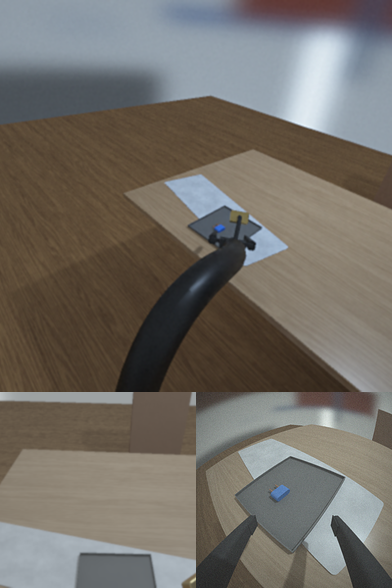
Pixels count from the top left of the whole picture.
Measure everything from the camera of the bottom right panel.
The left/right displacement of the charger relative to the tool tip is 3.6cm left.
Relative to the camera, the charger sits at a depth of 22.0cm.
